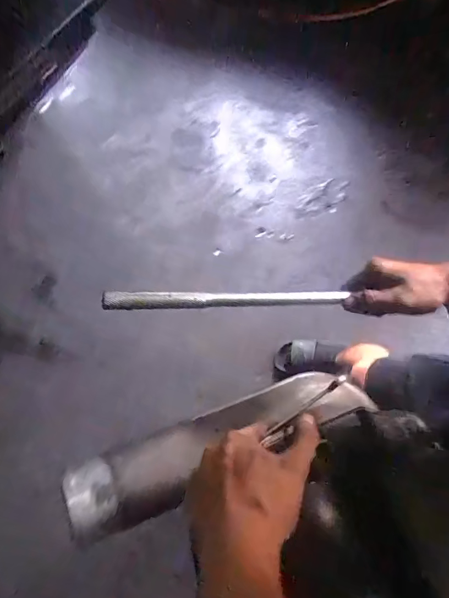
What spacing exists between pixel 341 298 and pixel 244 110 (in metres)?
1.640

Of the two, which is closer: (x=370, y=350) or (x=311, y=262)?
(x=370, y=350)

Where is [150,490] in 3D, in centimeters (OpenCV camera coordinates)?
(-8.3, 21.5, 42.7)

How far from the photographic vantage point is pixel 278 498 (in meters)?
0.262

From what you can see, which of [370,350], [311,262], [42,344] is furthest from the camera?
[311,262]

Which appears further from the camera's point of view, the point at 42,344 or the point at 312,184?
the point at 312,184

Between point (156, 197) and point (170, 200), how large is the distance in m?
0.065

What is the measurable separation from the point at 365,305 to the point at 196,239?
3.952 ft

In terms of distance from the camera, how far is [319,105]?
176.1cm

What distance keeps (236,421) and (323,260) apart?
1.243m

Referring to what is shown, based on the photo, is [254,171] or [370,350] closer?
[370,350]

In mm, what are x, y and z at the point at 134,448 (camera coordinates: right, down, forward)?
(-108, 180, 457)

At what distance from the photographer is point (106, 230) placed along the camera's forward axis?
1604mm

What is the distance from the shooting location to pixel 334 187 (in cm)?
161.2

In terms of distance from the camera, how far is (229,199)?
5.269 feet

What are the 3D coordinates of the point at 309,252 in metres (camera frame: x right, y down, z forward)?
(0.358, -0.196, 1.604)

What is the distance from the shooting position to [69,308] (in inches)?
60.45

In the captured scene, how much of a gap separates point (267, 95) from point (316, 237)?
758 mm

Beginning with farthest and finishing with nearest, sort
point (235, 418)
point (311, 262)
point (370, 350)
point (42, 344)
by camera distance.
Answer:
point (311, 262) → point (42, 344) → point (370, 350) → point (235, 418)

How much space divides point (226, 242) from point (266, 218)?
211mm

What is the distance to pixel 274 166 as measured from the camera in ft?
5.492

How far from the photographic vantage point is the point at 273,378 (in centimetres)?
132.9

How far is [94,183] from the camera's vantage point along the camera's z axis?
1.615m
